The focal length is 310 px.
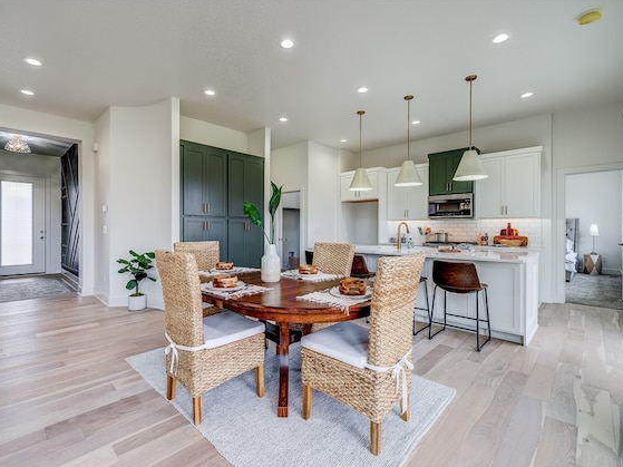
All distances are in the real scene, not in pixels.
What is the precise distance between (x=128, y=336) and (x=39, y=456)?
1.77 m

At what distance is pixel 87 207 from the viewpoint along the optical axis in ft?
15.9

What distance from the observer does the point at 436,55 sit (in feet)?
10.1

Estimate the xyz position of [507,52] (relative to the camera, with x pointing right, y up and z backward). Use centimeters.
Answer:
(185, 171, -305)

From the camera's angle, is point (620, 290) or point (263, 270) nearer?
point (263, 270)

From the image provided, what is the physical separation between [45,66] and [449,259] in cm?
469

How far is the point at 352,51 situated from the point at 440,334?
9.81 ft

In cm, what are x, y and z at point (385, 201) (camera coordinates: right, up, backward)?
(141, 63, -615)

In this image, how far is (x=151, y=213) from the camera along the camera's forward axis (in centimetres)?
429

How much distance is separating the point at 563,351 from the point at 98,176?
20.4ft

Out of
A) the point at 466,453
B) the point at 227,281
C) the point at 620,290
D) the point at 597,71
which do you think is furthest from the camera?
the point at 620,290

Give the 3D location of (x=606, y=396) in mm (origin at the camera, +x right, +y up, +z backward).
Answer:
(1985, -1098, -2209)

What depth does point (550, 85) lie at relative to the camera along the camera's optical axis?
12.4ft

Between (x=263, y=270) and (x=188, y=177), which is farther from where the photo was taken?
(x=188, y=177)

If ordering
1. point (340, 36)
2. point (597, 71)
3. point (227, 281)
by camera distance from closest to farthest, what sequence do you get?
point (227, 281), point (340, 36), point (597, 71)

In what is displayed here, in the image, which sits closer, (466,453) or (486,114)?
(466,453)

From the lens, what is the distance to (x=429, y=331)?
3271 millimetres

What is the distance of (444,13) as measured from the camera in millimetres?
2477

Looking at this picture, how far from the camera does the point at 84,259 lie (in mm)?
4849

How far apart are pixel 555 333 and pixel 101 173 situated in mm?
6210

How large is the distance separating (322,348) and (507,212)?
437 cm

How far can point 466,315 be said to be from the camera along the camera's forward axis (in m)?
3.47

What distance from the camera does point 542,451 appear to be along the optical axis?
1662 millimetres
